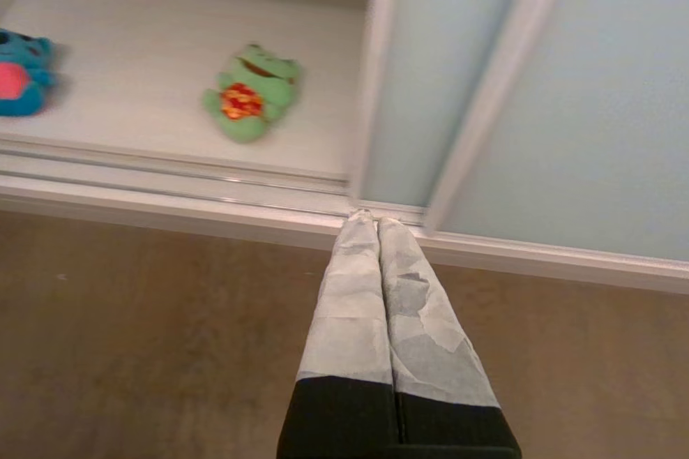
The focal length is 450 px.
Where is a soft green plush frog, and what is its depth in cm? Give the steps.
Location: (254, 96)
Edges: (222, 129), (280, 59)
Size in pixels = √((280 − 222)² + (129 − 59)²) = 91 px
Actual size ≈ 16.2 cm
Depth = focal length × actual size / size in pixels = 450 × 16.2 / 91 = 80.1 cm
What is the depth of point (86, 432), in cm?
65.5
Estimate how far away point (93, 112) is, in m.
0.81
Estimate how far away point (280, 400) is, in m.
0.69
